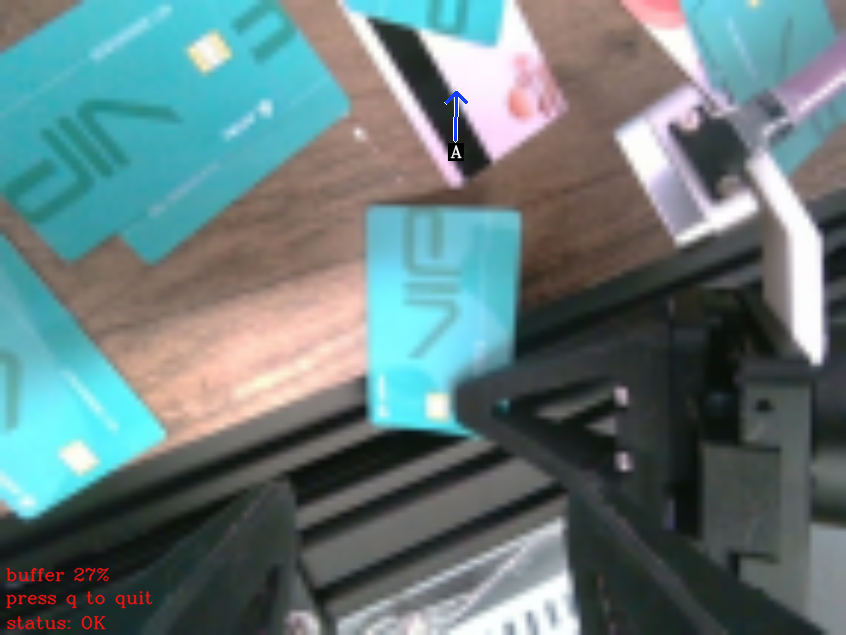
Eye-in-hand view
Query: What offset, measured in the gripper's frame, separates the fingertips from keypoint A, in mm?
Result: Shift 9 millimeters to the right, 68 millimeters up and 127 millimeters forward.
